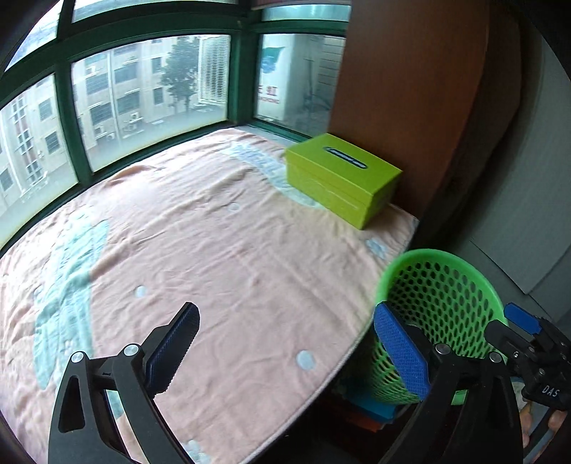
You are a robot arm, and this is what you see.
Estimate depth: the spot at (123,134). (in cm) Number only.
48.8
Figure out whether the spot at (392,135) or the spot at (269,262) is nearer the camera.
spot at (269,262)
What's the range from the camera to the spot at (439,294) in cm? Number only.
36.0
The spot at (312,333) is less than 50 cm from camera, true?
yes
